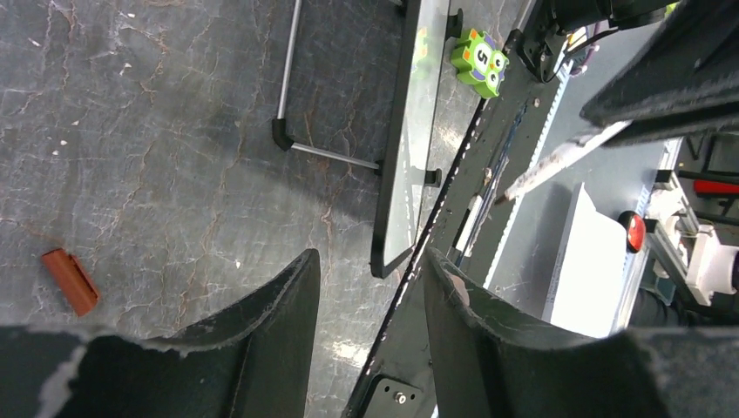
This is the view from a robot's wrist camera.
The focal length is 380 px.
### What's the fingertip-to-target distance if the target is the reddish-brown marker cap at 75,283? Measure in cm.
19.3

